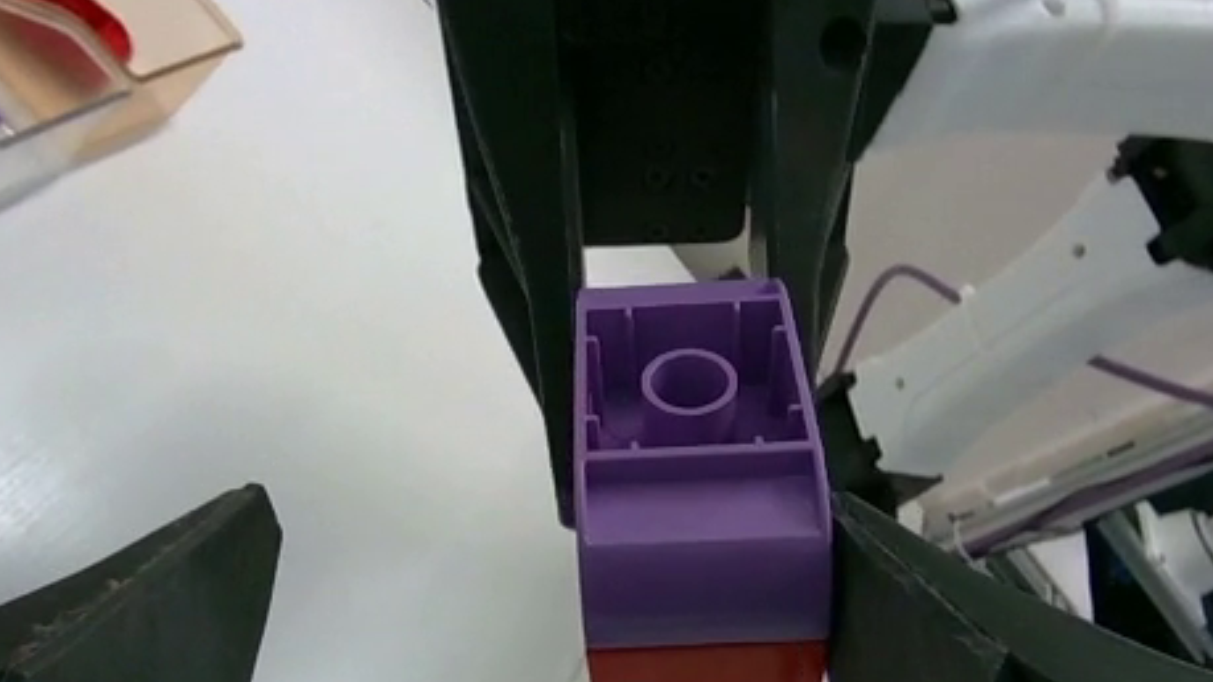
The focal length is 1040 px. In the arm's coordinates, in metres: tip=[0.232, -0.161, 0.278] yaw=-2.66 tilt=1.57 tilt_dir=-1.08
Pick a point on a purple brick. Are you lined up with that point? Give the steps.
Purple brick: at (704, 487)
Spot straight below the gripper: (533, 513)
Error right in the picture ≈ 0.005 m
Error up in the picture ≈ -0.007 m, ignoring height (the point only appears above the landing spot because of the viewpoint)
Picture right, in the arm's axes = (cos(yaw), sin(yaw)) = (cos(-2.66), sin(-2.66)) = (-0.886, -0.463)
Picture up, in the arm's axes = (-sin(yaw), cos(yaw)) = (0.463, -0.886)
Move = error right × picture right + error up × picture up = 0.005 × (-0.886, -0.463) + (-0.007) × (0.463, -0.886) = (-0.008, 0.004) m
Goal = tip + move = (0.232, -0.161) + (-0.008, 0.004) = (0.224, -0.157) m
Length of the move = √((-0.008)² + 0.004²) = 0.009 m
Lined up (within 0.02 m)? 0.009 < 0.02, so yes
